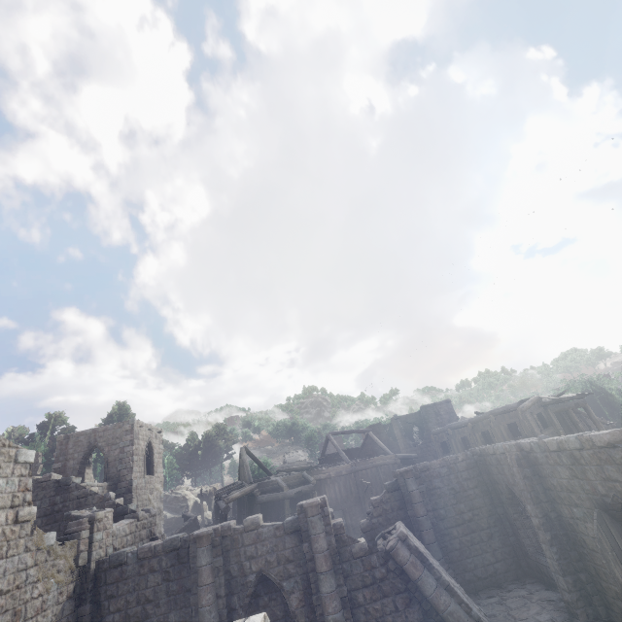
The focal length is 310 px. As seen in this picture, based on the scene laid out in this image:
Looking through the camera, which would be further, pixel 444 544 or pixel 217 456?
pixel 217 456

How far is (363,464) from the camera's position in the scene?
28922 millimetres

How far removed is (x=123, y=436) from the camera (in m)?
25.5

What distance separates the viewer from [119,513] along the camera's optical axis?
1795 centimetres

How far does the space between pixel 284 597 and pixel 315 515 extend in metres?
3.12

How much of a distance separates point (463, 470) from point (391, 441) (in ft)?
105

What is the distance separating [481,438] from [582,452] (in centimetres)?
1373

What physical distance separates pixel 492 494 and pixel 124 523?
64.4ft

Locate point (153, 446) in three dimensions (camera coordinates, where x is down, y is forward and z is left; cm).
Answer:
(1243, 2852, 1448)

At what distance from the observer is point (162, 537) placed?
17.7 m

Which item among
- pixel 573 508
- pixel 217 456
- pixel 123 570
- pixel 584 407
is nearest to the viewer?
pixel 573 508

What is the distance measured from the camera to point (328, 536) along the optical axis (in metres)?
12.7

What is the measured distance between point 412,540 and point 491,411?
13.4 m

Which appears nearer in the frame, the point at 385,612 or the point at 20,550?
the point at 20,550

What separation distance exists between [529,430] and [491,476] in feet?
16.8

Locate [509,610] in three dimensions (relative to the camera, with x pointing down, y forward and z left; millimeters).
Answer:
(12751, 13227, -8453)

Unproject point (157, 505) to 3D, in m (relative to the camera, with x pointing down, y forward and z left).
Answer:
(17.07, 27.25, 13.41)

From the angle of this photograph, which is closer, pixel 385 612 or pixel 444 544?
pixel 385 612

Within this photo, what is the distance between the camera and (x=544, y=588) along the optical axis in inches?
559

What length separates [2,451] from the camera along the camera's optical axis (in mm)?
10703

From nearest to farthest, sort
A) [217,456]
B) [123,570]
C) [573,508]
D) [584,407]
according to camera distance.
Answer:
[573,508], [123,570], [584,407], [217,456]

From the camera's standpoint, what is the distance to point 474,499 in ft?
57.2

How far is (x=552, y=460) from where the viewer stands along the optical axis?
12180 millimetres
